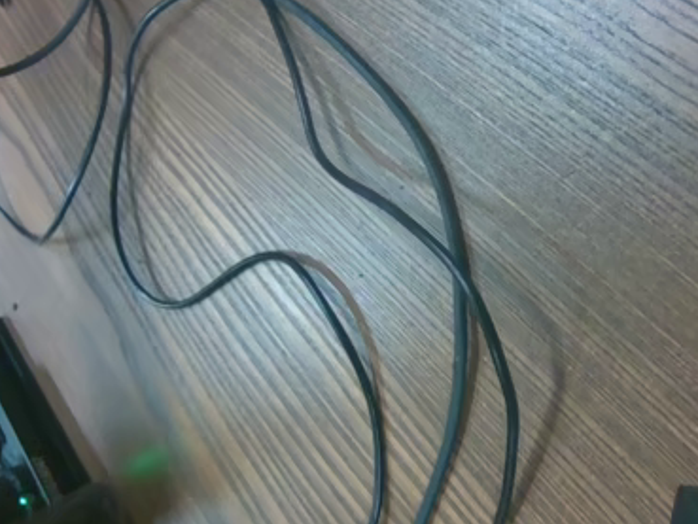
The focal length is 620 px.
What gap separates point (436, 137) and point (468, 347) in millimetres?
68

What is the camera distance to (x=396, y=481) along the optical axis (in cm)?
21.9

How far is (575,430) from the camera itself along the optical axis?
0.171 metres

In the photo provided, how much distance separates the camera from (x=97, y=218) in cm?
35.1

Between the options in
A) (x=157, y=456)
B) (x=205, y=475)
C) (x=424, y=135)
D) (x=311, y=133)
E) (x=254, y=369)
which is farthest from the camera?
(x=157, y=456)

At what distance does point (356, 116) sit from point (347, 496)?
5.68 inches

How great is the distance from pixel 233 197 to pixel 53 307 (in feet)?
0.640

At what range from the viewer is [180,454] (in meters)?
0.315

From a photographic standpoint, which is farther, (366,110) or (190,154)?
(190,154)

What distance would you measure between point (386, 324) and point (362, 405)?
0.035 metres

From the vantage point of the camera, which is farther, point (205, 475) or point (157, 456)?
point (157, 456)

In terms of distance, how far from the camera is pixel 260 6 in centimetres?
25.0

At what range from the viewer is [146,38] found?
1.002 ft

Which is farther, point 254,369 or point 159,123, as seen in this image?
point 159,123

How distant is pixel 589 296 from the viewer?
16.6 cm

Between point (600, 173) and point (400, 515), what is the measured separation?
0.139 meters

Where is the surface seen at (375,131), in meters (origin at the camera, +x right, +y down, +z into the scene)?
(0.010, -0.045, 0.215)

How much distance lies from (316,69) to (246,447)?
16.4cm

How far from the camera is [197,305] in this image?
0.294 meters

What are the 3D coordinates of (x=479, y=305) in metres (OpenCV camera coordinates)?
(0.041, 0.014, 0.190)

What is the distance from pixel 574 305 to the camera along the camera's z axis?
170mm

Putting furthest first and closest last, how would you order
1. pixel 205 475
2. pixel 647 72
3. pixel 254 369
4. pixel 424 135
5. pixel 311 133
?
pixel 205 475 > pixel 254 369 > pixel 311 133 > pixel 424 135 > pixel 647 72

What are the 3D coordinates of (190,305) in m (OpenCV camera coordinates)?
(-0.074, 0.021, 0.298)
